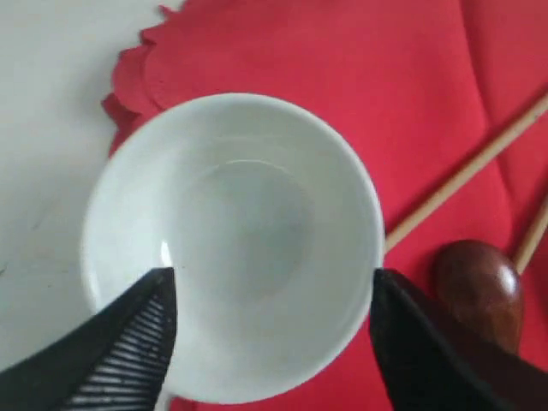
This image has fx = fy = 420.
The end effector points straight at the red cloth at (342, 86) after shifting 3.7cm to the right and 4.2cm up.
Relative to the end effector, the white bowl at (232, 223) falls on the left.
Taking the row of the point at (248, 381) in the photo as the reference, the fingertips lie above it.
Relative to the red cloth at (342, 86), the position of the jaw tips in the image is lower.
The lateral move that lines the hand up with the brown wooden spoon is 9.9cm to the right.
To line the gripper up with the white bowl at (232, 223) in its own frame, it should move 2.4cm to the left and 2.7cm down.
